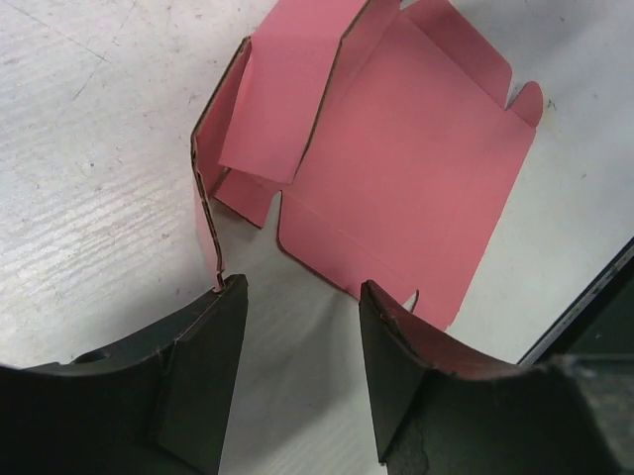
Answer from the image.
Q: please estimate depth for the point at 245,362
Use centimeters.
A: 15.1
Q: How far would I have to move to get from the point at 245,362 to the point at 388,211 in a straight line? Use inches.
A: 3.6
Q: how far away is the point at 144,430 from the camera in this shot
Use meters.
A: 0.065
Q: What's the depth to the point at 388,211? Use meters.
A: 0.182
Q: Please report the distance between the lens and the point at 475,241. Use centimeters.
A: 20.1
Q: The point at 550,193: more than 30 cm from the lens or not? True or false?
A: False
